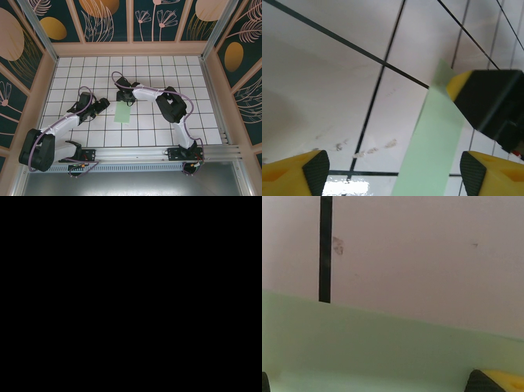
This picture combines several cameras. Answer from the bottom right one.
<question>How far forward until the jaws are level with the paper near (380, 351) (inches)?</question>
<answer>Around 0.3 in.</answer>
